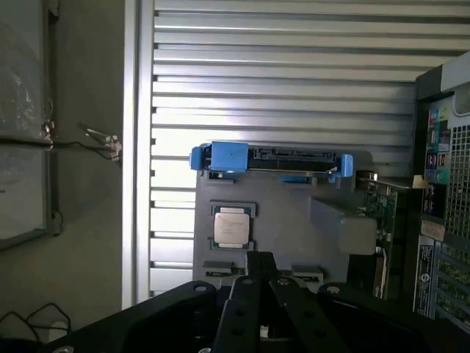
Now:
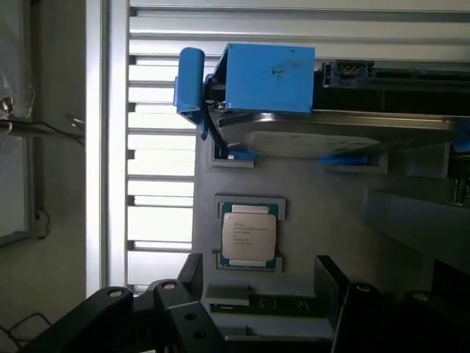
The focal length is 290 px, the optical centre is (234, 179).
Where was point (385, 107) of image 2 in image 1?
[279, 167]
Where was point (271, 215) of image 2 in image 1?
[246, 214]
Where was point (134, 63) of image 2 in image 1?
[155, 112]
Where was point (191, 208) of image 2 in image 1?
[193, 209]
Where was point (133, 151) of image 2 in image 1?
[154, 170]
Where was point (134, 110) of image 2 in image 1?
[154, 143]
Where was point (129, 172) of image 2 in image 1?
[151, 185]
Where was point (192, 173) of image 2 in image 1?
[195, 186]
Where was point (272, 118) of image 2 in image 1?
[232, 171]
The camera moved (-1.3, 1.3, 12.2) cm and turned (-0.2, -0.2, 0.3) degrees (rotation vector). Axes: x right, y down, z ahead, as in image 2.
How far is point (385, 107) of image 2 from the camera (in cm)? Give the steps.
Same point in image 1: (279, 167)
Lens distortion: small
Without the rotation = (279, 167) rotated by (0.2, 0.2, -0.3) degrees = (280, 166)
Disparity in x = 280 - 385 = -105 px
Pixels from centre = 280 - 234 = 46 px
Depth = (focal length · move right - pixels from centre · move ahead) / disparity = (290 · (-1.3) - 46 · 12.2) / (-105) = (-377 - 561.2) / (-105) = -938.2 / (-105) = 8.9 cm
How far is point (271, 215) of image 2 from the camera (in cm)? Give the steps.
Same point in image 1: (246, 214)
Lens distortion: small
Without the rotation = (246, 214) rotated by (0.2, 0.2, -0.3) degrees = (247, 213)
Disparity in x = 247 - 271 = -24 px
Pixels from centre = 247 - 234 = 13 px
Depth = (focal length · move right - pixels from centre · move ahead) / disparity = (290 · (-1.3) - 13 · 12.2) / (-24) = (-377 - 158.6) / (-24) = -535.6 / (-24) = 22.3 cm
